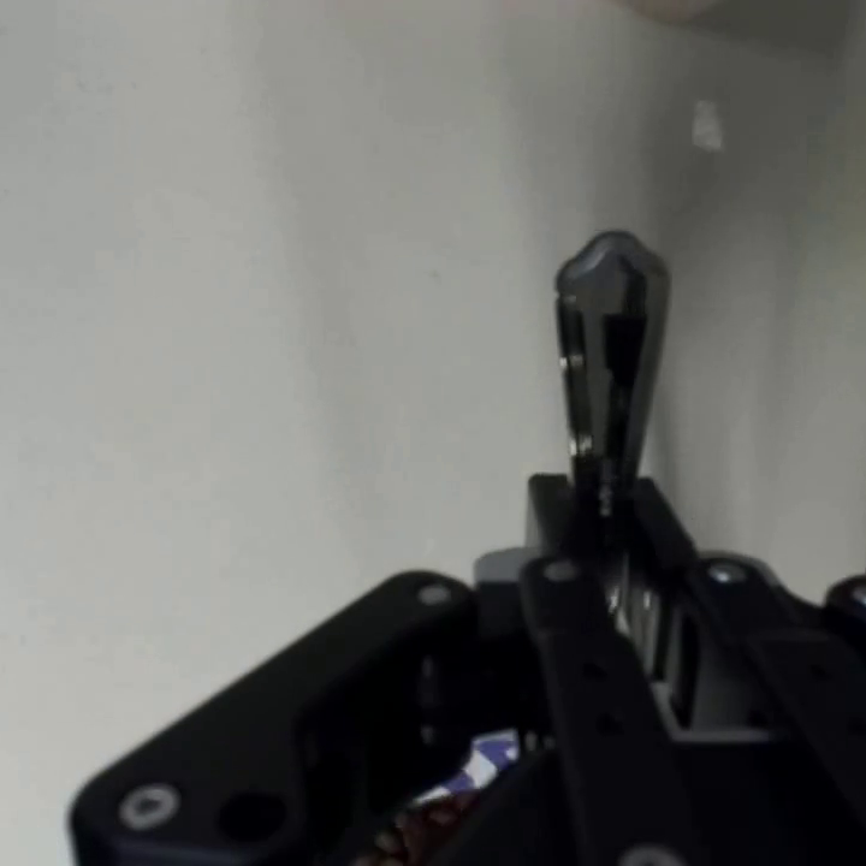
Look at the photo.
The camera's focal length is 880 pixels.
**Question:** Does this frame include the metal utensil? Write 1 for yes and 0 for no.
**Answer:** 1

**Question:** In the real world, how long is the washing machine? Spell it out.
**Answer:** no washing machine in this image

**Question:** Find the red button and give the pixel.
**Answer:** not found

